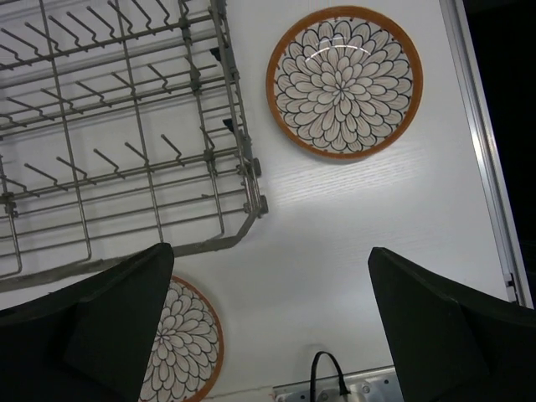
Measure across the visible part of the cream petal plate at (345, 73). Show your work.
True span: about 20.5 cm
Edges: (272, 58), (417, 106)
Apparent span = sqrt((417 - 272)^2 + (106 - 58)^2) = 153 px
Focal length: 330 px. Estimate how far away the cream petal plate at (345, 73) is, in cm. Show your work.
Depth = focal length * true span / apparent span = 330 * 20.5 / 153 = 44.2 cm
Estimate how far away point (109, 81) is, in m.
0.489
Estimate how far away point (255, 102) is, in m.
0.478
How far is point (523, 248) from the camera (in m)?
0.480
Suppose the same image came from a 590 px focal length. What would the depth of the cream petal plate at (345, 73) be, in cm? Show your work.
Depth = focal length * true span / apparent span = 590 * 20.5 / 153 = 79.1 cm
